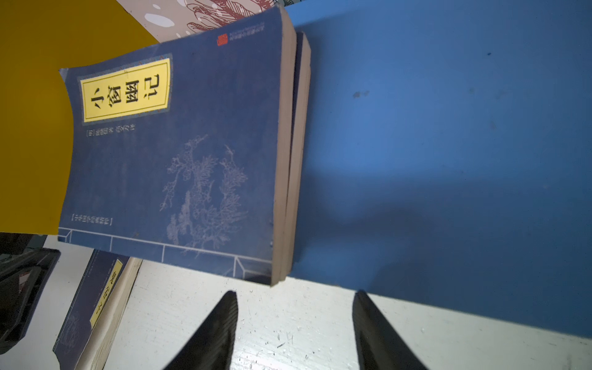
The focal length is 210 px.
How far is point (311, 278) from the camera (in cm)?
11.3
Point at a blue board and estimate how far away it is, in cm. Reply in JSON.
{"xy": [445, 213], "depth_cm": 9.9}
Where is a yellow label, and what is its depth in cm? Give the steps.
Pixel: (128, 91)
Edge pixels: (122, 69), (131, 114)
Size in the image = √((131 − 122)² + (114 − 69)²) = 46 px
Actual size ≈ 3.1 cm
Distance from the camera = focal length × actual size / size in the image = 210 × 3.1 / 46 = 14.2 cm
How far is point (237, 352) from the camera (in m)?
0.255
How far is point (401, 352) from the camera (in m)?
0.061
